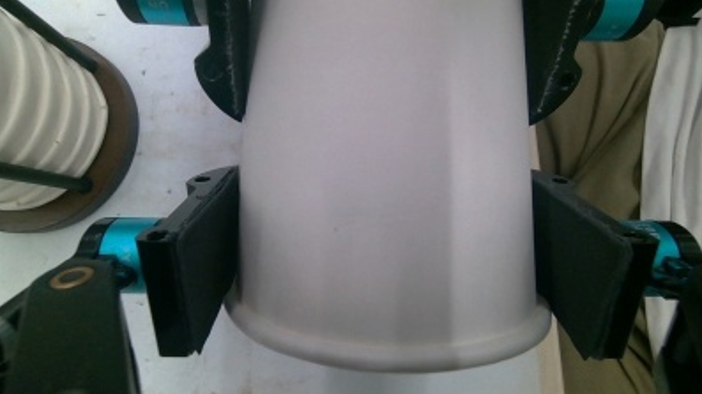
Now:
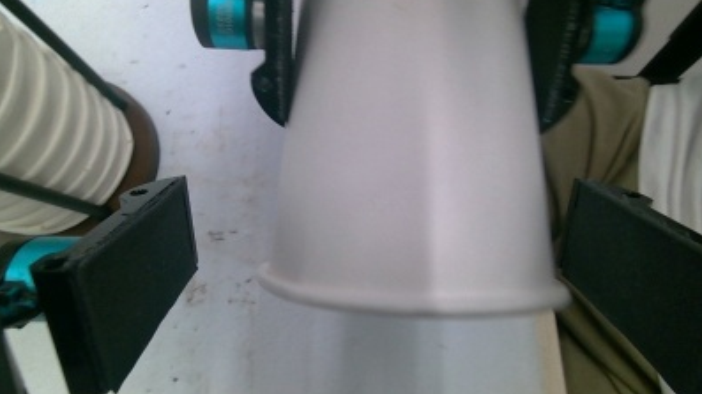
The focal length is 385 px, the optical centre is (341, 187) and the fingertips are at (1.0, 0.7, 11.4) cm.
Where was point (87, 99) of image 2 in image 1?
[49, 63]
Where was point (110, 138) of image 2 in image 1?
[81, 105]
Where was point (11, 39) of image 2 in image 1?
out of view
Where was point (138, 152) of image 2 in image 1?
[114, 118]
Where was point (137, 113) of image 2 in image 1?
[109, 75]
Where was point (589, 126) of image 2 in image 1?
[597, 74]
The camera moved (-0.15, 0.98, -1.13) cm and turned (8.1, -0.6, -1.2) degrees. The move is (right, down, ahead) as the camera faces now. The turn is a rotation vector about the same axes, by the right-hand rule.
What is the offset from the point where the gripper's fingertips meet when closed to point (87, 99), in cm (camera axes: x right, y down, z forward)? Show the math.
In image 1: (49, 63)
Lens distortion: small
Without the rotation = (49, 63) rotated by (-8.1, 0.6, 1.2) degrees = (67, 116)
Shift in x = 67 - 87 = -20 px
Pixels from centre = 67 - 341 = -274 px
Depth = (focal length * move right - pixels from centre * move ahead) / shift = (385 * (-0.15) - (-274) * (-1.13)) / (-20) = (-57.75 - 309.62) / (-20) = -367.37 / (-20) = 18.4 cm
Right of the camera: about -12.3 cm
Down from the camera: about -4.2 cm
Offset = (right, down, depth) - fingertips = (-12.3, -4.2, 18.4) - (1.0, 0.7, 11.4) = (-13.3, -4.9, 7.0) cm
Between the fingers? no
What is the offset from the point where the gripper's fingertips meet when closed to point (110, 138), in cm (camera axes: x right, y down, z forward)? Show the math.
In image 1: (81, 105)
Lens distortion: small
Without the rotation = (81, 105) rotated by (-8.1, 0.6, 1.2) degrees = (93, 156)
Shift in y = 156 - 138 = 18 px
Pixels from centre = 156 - 187 = -31 px
Depth = (focal length * move down - pixels from centre * move ahead) / shift = (385 * 0.98 - (-31) * (-1.13)) / 18 = (377.3 - 35.03) / 18 = 342.27 / 18 = 19.0 cm
Right of the camera = (x - centre x) * depth / focal length = (110 - 341) * 19.0 / 385 = -11.4 cm
Down from the camera = (y - centre y) * depth / focal length = (138 - 187) * 19.0 / 385 = -2.4 cm
Offset = (right, down, depth) - fingertips = (-11.4, -2.4, 19.0) - (1.0, 0.7, 11.4) = (-12.4, -3.1, 7.6) cm
Between the fingers? no
